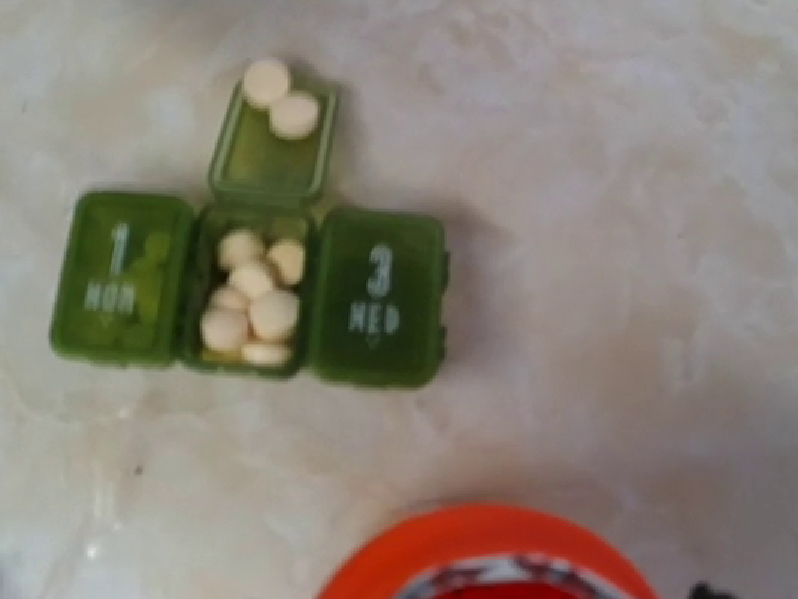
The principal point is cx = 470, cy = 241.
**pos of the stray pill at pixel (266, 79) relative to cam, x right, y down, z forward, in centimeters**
-5.4, -4.2, 19.4

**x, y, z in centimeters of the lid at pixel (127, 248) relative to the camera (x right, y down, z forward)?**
-7.8, 0.2, 16.4

